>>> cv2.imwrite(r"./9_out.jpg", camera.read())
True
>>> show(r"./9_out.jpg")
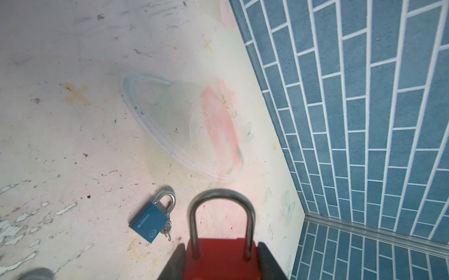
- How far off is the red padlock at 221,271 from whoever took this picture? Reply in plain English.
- It's about 7.5 centimeters away.
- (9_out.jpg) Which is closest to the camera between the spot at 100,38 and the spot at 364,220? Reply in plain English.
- The spot at 100,38.
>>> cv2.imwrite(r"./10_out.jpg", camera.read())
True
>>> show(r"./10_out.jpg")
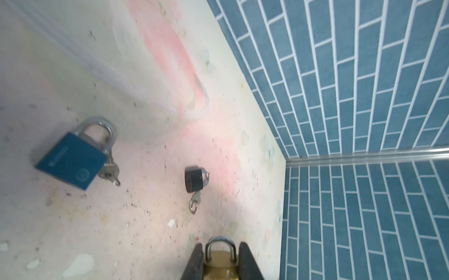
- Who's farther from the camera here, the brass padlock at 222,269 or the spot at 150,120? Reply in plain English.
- The more distant is the spot at 150,120.
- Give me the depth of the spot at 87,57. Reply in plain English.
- About 17.0 centimeters from the camera.
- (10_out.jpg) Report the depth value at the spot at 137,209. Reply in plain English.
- The depth is 18.4 centimeters.
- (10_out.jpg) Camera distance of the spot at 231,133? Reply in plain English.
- The camera is 39.1 centimeters from the spot at 231,133.
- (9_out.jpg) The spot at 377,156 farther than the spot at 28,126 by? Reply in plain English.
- Around 31.4 centimeters deeper.
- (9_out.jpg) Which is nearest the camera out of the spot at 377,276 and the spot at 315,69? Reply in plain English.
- It looks like the spot at 315,69 is nearer.
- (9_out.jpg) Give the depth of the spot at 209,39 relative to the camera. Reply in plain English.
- About 31.4 centimeters from the camera.
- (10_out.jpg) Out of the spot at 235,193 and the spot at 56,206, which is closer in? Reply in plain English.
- The spot at 56,206 is nearer the lens.
